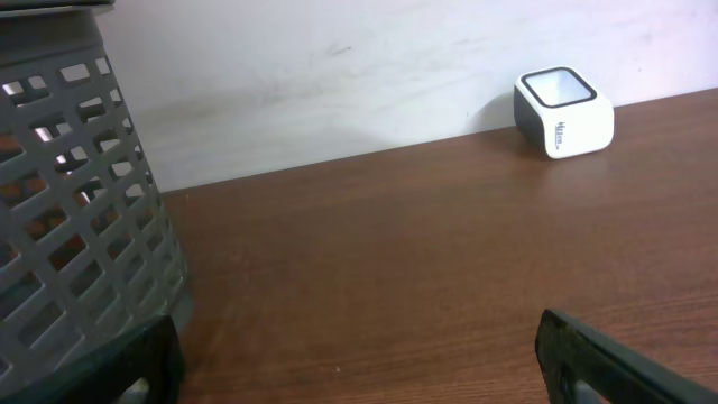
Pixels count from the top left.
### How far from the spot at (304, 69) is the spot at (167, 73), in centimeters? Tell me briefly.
Measured point to point, the spot at (167, 73) and the spot at (304, 69) are 22.2 cm apart.

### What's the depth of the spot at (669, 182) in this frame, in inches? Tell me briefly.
The estimated depth of the spot at (669, 182) from the camera is 15.6 in.

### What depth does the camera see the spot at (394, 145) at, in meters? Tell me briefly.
From the viewpoint of this photo, the spot at (394, 145) is 0.630 m away.

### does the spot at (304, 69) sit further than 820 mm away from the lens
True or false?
False.

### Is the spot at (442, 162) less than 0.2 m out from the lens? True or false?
False.

